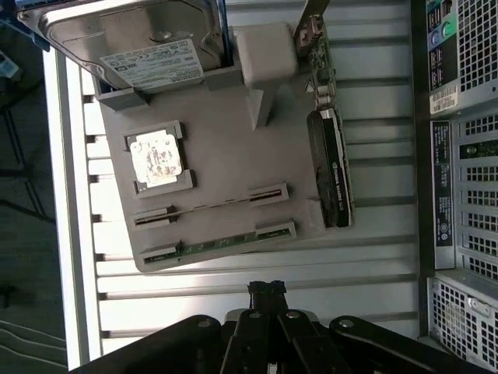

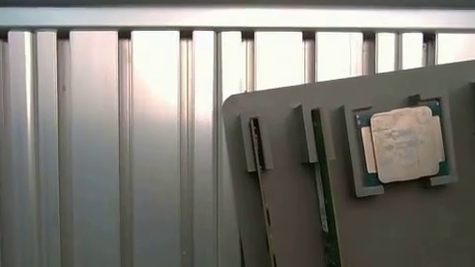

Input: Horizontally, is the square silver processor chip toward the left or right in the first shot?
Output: Left
